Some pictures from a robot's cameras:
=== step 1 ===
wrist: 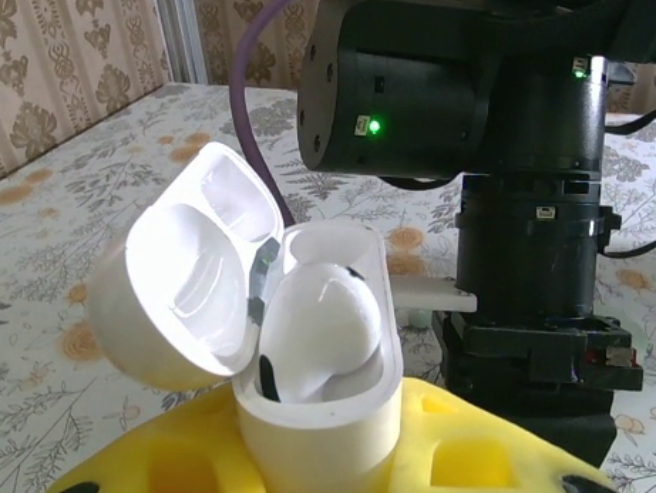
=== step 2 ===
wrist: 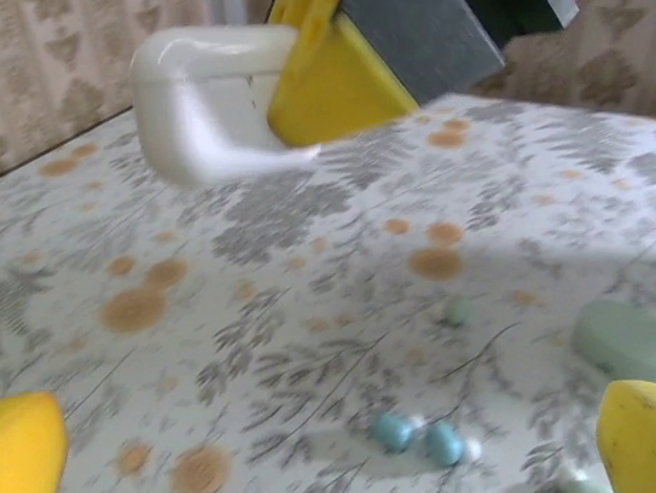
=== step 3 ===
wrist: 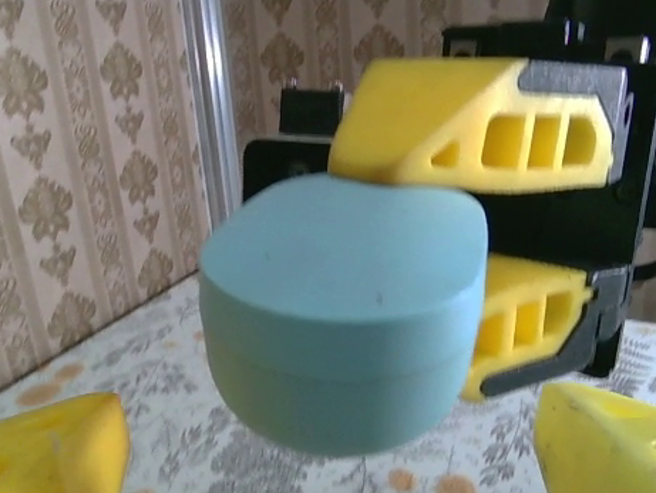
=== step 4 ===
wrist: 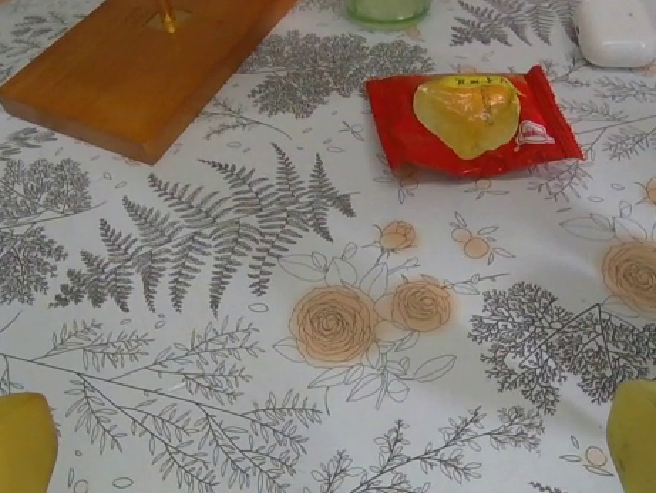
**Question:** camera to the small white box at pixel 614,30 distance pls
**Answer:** 334 mm

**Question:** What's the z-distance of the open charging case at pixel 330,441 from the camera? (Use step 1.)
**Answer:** 62 mm

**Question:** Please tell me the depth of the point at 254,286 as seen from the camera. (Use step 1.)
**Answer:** 81 mm

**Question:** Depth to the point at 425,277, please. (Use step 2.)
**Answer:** 405 mm

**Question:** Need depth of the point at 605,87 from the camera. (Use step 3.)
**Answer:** 115 mm

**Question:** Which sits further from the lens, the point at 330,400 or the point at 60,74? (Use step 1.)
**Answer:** the point at 60,74

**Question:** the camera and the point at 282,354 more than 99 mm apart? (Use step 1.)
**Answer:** no

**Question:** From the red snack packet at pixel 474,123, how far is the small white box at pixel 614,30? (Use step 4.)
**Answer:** 120 mm

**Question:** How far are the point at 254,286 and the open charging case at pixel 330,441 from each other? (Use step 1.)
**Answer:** 27 mm

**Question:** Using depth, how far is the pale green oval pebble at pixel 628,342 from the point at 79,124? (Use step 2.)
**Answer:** 612 mm

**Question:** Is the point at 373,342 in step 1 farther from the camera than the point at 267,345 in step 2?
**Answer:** no

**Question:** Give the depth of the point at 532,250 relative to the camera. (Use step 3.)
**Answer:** 157 mm

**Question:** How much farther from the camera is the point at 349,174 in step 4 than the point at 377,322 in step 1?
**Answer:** 233 mm

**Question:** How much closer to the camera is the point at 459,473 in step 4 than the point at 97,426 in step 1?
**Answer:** 99 mm

